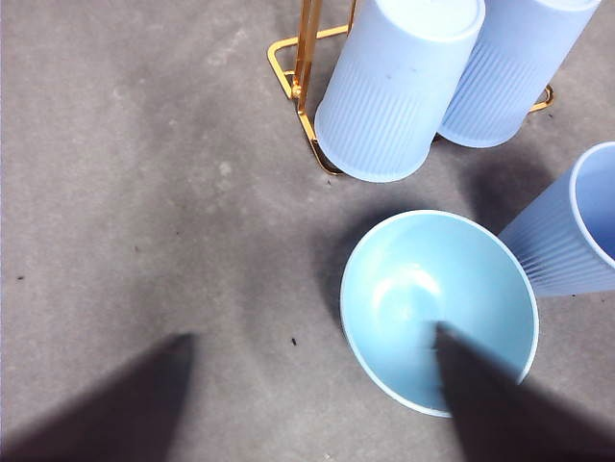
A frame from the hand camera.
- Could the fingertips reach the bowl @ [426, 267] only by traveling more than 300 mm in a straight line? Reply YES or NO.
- NO
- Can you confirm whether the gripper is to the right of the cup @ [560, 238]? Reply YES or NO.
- NO
